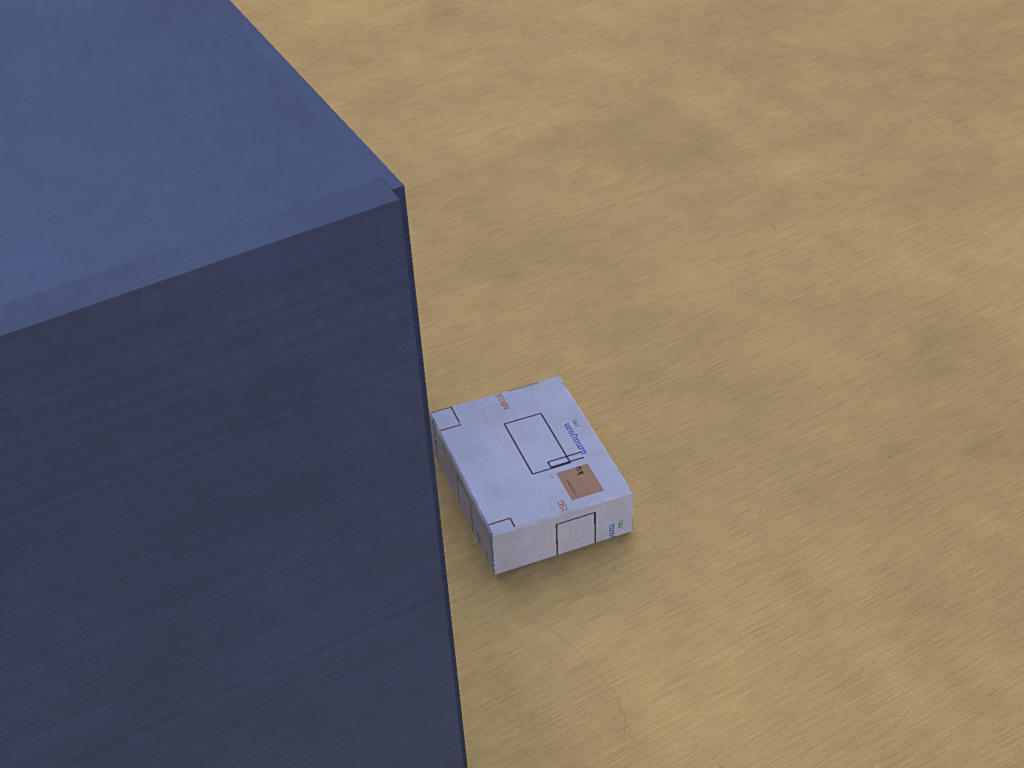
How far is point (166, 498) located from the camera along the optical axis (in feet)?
1.063

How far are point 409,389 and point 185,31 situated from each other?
0.114m

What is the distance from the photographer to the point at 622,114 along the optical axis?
2.512ft

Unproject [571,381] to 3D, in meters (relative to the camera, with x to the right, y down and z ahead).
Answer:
(0.025, -0.001, 0.605)

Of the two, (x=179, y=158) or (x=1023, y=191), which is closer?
(x=179, y=158)

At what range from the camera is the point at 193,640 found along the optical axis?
1.165ft

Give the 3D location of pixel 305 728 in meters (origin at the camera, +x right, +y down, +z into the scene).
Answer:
(-0.057, 0.096, 0.398)

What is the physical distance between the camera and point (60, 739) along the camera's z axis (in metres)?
0.351

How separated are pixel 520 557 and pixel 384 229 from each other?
23.7cm

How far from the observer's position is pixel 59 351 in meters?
0.287

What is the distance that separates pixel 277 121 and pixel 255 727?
0.536ft

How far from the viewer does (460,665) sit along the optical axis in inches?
19.53

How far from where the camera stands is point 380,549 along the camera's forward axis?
371mm

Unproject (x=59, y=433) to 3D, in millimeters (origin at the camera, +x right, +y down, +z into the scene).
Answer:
(-95, 10, 299)

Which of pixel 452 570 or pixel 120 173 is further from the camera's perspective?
pixel 452 570

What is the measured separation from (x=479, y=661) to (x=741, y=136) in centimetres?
35.9

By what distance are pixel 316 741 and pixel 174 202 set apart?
6.65 inches

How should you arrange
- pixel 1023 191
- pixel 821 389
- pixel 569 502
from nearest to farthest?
pixel 569 502 → pixel 821 389 → pixel 1023 191

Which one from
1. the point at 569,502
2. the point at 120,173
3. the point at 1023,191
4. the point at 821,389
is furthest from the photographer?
the point at 1023,191

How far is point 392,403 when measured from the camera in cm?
34.3

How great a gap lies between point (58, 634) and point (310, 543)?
0.207ft

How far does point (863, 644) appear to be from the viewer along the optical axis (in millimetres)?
496
